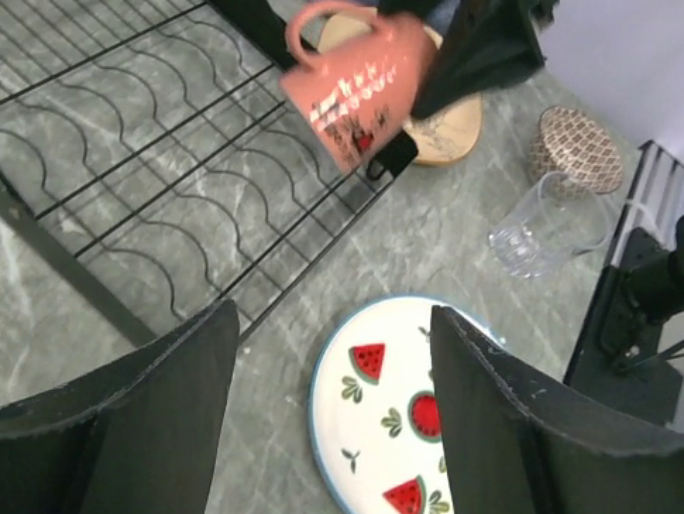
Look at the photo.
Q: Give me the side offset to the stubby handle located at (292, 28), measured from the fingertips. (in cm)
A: 3.0 left
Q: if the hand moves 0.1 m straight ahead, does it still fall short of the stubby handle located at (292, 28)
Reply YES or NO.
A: YES
